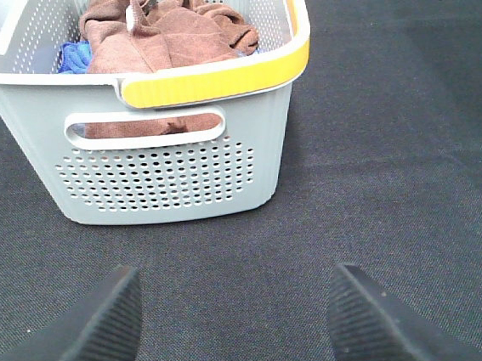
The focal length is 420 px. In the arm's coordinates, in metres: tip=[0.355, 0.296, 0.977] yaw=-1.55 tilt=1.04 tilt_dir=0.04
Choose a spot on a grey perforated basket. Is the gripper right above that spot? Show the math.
Grey perforated basket: pixel (176, 170)
Spot straight below the gripper: below the picture
Offset right in the picture: about -0.052 m
Offset up in the picture: about 0.189 m
Picture right, in the arm's axes = (cos(yaw), sin(yaw)) = (cos(-1.55), sin(-1.55)) = (0.021, -1.000)
Picture up, in the arm's axes = (-sin(yaw), cos(yaw)) = (1.000, 0.021)
Move = offset right * picture right + offset up * picture up = -0.052 * (0.021, -1.000) + 0.189 * (1.000, 0.021) = (0.188, 0.056) m
Goal = tip + move = (0.355, 0.296) + (0.188, 0.056) = (0.543, 0.352) m
Length of the move = sqrt(0.188^2 + 0.056^2) = 0.196 m
Lined up (within 0.02 m)? 0.196 >= 0.02, so no
